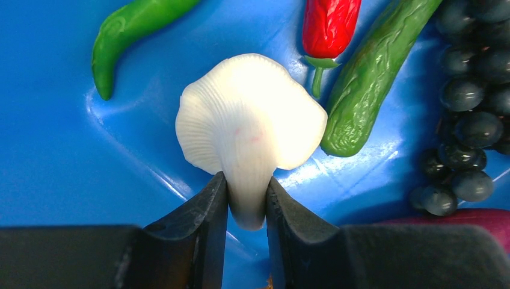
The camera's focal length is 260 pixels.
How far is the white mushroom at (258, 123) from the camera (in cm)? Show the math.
True size ~ 6.6 cm
Edge pixels: (207, 172), (300, 85)
Apparent size = sqrt((300 - 207)**2 + (172 - 85)**2) = 127 px
Depth = focal length * true size / apparent size = 260 * 6.6 / 127 = 13.5 cm
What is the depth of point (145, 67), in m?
0.161
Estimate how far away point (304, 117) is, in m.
0.133
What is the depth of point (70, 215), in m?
0.129
